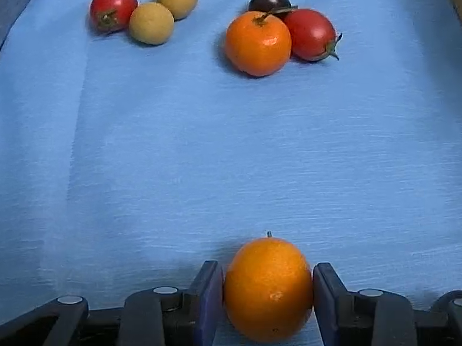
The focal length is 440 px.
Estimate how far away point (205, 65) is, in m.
0.256
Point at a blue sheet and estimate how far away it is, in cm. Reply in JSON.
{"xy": [120, 165], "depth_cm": 21.2}
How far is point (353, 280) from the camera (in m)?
0.198
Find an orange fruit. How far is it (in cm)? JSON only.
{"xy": [268, 282], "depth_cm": 14.6}
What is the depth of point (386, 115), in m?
0.257
